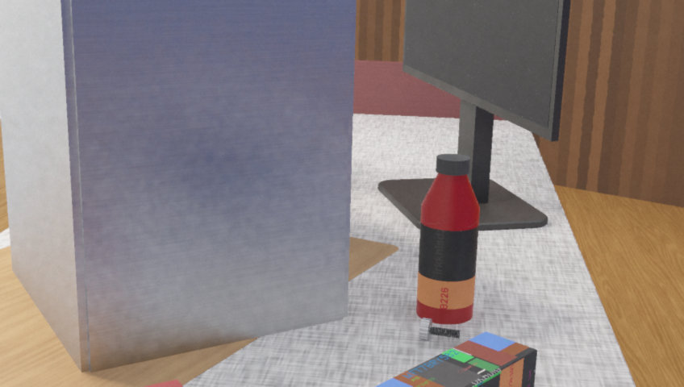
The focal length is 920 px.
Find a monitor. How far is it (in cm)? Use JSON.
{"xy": [492, 76], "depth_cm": 106.0}
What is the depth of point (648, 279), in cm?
320.4
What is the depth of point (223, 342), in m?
0.77
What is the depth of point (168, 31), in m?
0.68
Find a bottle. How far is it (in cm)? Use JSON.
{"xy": [448, 244], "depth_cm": 80.4}
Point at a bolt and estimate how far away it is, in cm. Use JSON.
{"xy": [435, 330], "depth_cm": 78.3}
